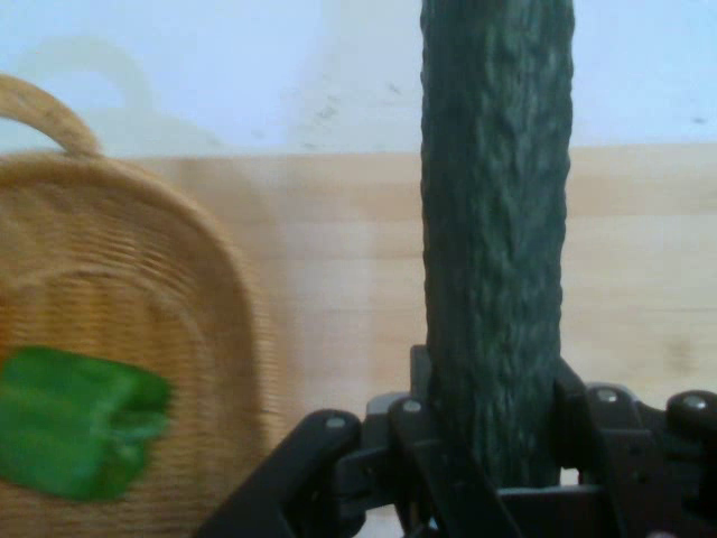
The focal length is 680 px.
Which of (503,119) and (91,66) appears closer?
(503,119)

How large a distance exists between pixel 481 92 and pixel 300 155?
0.831 feet

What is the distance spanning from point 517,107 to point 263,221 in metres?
0.251

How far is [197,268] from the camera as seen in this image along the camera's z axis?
33.8 cm

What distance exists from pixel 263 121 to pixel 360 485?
0.952ft

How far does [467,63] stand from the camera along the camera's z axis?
13.6 cm

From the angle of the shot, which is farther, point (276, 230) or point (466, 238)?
point (276, 230)

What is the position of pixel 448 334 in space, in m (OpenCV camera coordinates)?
(0.020, 0.015, 0.148)

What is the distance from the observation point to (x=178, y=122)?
0.389 metres

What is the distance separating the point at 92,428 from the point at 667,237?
304 millimetres

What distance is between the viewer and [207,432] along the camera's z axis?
13.03 inches

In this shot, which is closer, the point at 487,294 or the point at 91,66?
the point at 487,294

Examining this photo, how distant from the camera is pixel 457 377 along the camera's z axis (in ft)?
0.483

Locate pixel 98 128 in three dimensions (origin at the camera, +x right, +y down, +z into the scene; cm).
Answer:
(-14.9, -8.0, 38.9)

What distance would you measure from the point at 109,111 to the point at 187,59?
5.4 centimetres

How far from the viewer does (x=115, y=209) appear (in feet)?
1.150

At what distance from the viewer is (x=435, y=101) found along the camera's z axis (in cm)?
14.3

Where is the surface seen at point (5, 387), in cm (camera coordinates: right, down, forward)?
(-16.9, 5.7, 32.7)

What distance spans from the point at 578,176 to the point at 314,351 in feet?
0.569

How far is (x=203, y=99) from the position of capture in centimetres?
39.2

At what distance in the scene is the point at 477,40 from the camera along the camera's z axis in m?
0.134
